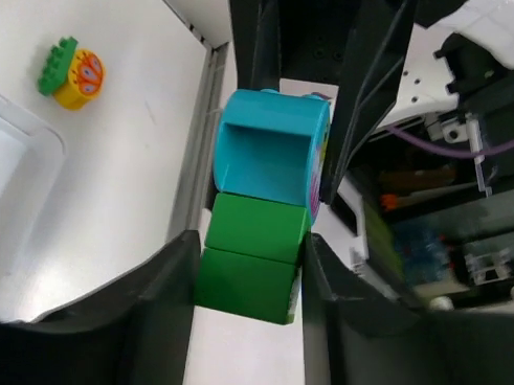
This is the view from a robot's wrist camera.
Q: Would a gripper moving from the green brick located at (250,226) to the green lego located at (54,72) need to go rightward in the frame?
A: no
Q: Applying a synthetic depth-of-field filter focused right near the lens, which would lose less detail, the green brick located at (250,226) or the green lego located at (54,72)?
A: the green brick
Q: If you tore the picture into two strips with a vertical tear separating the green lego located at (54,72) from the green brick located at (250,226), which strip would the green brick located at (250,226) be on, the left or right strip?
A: right
